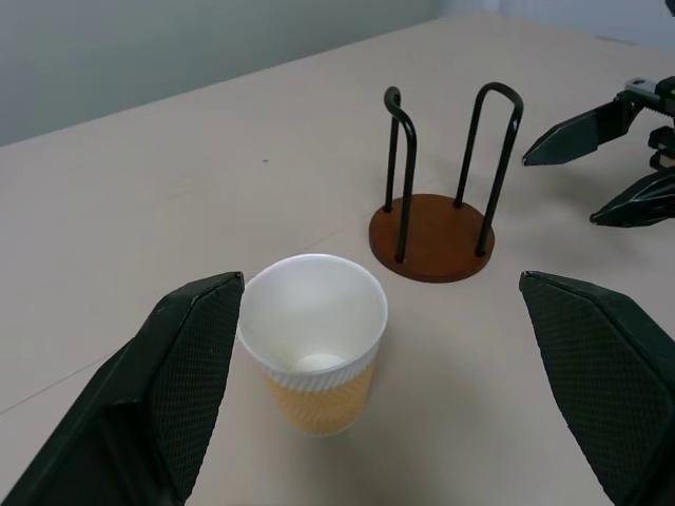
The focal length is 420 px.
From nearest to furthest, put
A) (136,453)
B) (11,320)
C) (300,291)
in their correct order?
(136,453) < (300,291) < (11,320)

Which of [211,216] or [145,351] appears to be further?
[211,216]

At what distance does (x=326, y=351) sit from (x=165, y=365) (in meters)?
0.204

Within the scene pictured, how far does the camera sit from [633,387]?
65 mm

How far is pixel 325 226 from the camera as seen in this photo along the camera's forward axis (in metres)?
0.373

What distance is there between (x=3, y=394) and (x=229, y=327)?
276 millimetres

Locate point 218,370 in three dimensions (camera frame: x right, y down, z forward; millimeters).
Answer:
(-24, 24, 85)

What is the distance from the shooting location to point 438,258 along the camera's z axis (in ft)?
1.071

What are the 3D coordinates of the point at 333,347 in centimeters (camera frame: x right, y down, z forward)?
(-0.2, 5.7, 25.7)

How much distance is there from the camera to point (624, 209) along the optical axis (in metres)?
0.225

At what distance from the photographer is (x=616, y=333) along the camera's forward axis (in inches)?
2.72

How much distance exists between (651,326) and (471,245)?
0.890 feet

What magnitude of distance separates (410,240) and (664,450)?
0.288 meters

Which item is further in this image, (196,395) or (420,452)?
(420,452)

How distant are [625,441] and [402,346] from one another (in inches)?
8.52

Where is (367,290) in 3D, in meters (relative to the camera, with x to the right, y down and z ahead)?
(0.015, 0.018, 0.213)

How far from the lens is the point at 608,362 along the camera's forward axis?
7.1cm

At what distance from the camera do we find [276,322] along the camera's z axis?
22.6 centimetres

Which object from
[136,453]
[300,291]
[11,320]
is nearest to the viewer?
[136,453]

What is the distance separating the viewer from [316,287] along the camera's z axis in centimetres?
22.6

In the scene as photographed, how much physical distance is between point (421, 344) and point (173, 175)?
1.039ft

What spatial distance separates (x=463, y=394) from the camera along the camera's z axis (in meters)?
0.254

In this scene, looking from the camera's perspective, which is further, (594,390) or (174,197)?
(174,197)
